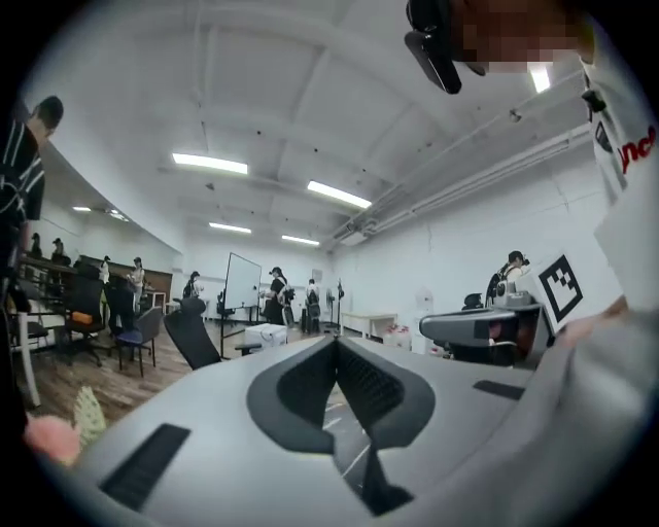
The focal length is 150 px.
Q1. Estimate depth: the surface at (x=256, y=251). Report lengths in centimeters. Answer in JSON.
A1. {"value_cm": 514}

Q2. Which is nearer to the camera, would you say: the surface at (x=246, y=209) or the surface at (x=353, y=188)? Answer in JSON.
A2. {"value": "surface at (x=353, y=188)"}

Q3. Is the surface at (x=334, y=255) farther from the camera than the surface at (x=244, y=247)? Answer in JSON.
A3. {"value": true}

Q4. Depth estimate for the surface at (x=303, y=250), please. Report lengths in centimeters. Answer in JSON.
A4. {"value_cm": 587}

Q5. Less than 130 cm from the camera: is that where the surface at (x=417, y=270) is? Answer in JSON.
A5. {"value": false}

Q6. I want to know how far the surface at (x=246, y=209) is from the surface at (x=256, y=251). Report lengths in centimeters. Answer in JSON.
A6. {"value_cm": 159}

